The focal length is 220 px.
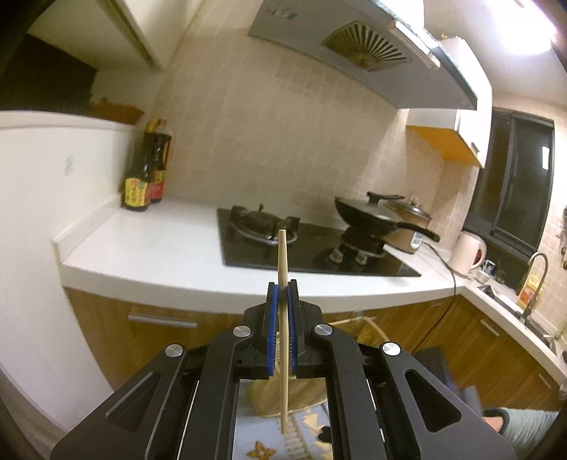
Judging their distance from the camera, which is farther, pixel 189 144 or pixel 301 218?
pixel 301 218

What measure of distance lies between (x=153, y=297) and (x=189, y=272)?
0.084 meters

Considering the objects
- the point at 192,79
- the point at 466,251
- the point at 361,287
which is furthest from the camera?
the point at 466,251

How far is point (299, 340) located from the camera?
0.074 metres

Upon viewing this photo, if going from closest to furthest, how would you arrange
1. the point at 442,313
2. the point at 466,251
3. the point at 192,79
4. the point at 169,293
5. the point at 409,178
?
the point at 169,293
the point at 192,79
the point at 442,313
the point at 466,251
the point at 409,178

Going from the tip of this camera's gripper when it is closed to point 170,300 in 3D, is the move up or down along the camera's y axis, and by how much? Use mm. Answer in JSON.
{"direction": "down", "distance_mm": 80}

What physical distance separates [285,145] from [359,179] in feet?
1.446

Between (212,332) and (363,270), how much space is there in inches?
17.50

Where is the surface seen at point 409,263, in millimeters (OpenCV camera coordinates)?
(571, 128, 865)

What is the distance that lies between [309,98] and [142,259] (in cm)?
88.8

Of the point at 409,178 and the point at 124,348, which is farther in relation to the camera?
the point at 409,178

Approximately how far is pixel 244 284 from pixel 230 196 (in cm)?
57.5

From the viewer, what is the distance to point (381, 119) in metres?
0.966

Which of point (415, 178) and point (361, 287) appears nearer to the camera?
point (361, 287)

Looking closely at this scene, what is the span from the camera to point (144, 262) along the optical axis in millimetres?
356

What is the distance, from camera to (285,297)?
0.114 m

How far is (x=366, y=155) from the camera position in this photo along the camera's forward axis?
3.355 feet

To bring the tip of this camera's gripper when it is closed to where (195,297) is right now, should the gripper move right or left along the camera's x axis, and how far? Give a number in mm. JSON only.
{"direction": "left", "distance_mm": 153}

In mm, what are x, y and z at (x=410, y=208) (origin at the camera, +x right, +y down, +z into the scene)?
(637, -134, 962)

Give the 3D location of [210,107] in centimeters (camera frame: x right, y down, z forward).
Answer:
(-28.7, -50.3, 72.0)

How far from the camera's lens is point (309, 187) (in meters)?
0.994

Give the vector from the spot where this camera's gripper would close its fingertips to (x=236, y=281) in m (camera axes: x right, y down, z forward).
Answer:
(-0.089, 0.054, 0.272)

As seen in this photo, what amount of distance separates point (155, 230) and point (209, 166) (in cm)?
42.1

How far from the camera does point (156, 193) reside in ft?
2.117

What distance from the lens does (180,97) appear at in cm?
66.1

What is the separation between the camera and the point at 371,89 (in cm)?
88.1

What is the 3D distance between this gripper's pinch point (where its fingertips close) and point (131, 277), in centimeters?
31.2
